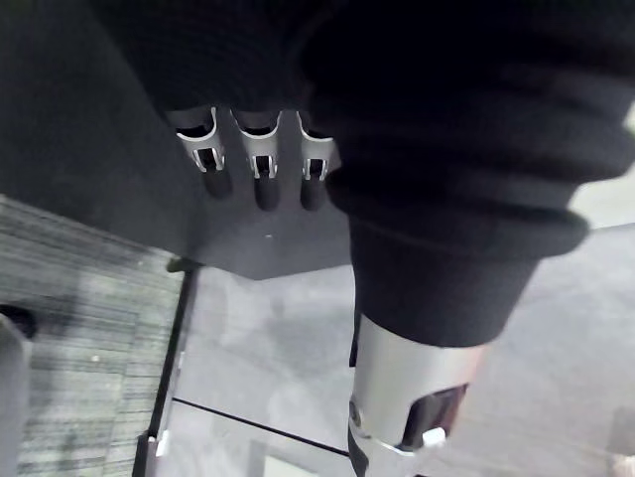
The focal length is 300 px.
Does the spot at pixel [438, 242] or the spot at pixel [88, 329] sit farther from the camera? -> The spot at pixel [88, 329].
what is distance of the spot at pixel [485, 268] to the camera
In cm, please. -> 6.9cm.
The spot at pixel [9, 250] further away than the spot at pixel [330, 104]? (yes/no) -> Yes.
